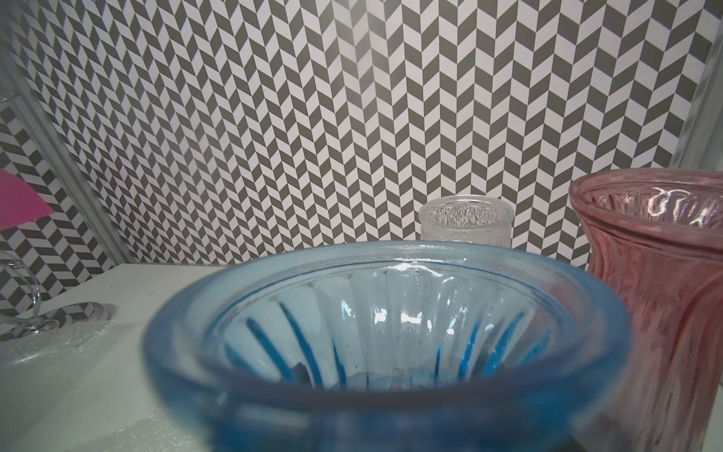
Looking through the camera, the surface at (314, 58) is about 39.0 cm away.
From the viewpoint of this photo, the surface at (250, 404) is 5.3 cm away.
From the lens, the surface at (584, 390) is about 6.3 cm away.
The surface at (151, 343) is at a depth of 7.7 cm.
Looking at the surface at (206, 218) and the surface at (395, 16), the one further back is the surface at (206, 218).
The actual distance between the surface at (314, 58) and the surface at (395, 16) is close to 13.1 cm.
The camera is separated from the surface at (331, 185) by 47.1 cm.
